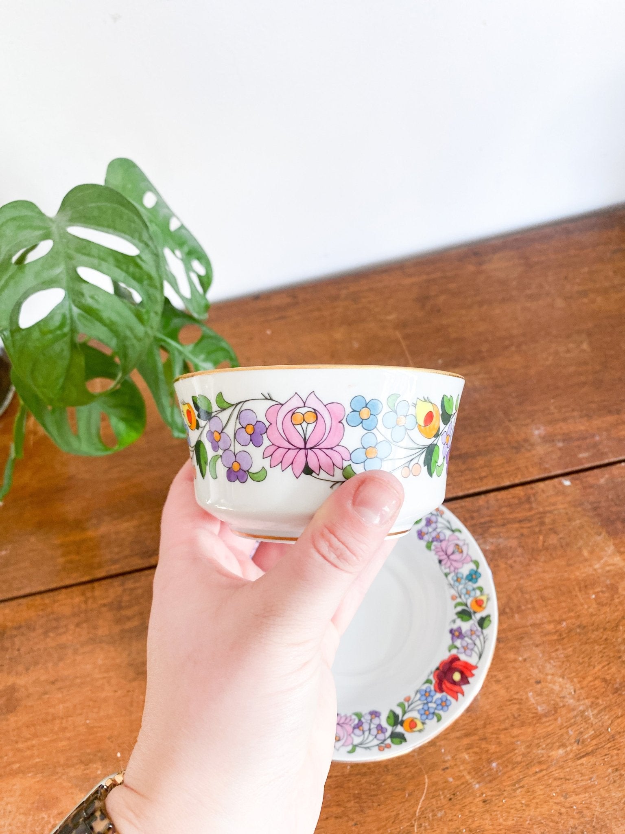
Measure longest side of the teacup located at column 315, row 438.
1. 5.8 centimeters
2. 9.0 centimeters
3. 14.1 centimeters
2
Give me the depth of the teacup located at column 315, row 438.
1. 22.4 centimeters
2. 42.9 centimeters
1
